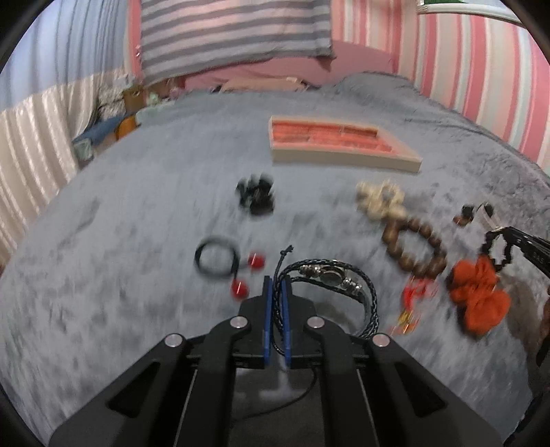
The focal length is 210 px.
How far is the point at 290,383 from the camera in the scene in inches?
4.80

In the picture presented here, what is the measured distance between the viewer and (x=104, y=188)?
0.32m

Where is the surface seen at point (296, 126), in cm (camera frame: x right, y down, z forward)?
(5.8, -27.9, 54.9)

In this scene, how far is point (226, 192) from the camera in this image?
30.1cm

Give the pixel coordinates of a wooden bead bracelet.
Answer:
[413,241]

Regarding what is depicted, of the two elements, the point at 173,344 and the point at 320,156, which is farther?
the point at 320,156

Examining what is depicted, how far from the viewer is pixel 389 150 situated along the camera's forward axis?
1.568ft

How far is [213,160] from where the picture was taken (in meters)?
0.39

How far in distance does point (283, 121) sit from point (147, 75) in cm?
183.1

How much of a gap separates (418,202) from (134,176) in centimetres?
53.3

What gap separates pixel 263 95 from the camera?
1.12 meters

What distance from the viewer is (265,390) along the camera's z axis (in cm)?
11.7

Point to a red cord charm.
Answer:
[416, 292]

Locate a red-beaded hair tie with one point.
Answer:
[217, 258]

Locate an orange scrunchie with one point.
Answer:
(478, 296)

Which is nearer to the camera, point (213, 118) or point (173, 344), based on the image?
point (173, 344)

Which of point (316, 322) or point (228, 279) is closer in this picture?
point (316, 322)

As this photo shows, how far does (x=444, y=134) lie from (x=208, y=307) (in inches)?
35.26

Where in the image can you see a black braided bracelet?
(344, 275)

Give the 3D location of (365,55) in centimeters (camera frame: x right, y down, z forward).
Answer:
(86.0, -162.6, 139.7)

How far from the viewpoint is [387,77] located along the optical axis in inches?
51.26

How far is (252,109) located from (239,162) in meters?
0.54

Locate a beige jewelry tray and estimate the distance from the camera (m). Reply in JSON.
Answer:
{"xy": [344, 160], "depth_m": 0.378}
